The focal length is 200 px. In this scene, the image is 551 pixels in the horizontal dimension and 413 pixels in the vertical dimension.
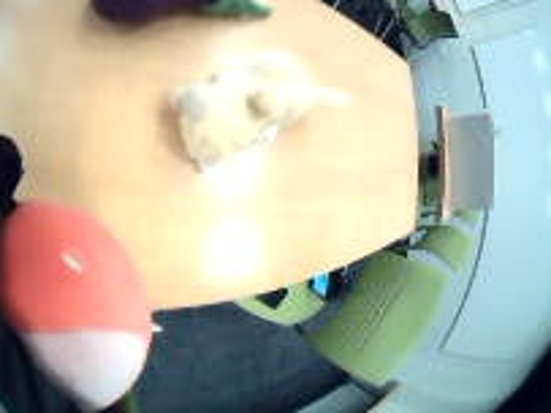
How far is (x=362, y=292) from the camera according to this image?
82.0 cm

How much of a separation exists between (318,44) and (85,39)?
31.5 cm

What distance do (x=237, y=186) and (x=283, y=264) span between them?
12.7 cm

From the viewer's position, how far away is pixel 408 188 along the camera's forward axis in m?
0.487

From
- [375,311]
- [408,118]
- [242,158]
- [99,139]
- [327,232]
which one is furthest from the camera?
[375,311]

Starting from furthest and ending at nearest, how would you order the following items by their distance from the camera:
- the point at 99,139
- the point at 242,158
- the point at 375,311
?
the point at 375,311 > the point at 242,158 > the point at 99,139

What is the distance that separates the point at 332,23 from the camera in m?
0.265

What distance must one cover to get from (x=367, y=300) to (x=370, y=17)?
258.0 cm

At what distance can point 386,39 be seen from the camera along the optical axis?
1721mm

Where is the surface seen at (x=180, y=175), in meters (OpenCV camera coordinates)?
(-0.092, -0.028, 0.185)

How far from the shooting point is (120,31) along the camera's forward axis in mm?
113

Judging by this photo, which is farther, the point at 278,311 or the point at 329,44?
the point at 278,311

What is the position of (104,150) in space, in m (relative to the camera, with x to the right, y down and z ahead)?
(-0.153, -0.044, 0.139)

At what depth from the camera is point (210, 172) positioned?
20.2 centimetres

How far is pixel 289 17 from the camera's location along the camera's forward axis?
21.6 cm

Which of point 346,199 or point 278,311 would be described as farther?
point 278,311

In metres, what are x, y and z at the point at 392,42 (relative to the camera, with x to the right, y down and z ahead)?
(1.519, -1.839, 1.785)

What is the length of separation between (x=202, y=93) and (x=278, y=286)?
25.1 centimetres

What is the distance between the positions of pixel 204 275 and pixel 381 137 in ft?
1.289

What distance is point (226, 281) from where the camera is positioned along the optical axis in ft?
0.771

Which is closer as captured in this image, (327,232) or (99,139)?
(99,139)

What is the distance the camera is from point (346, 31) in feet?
0.941

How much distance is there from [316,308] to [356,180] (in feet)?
2.256
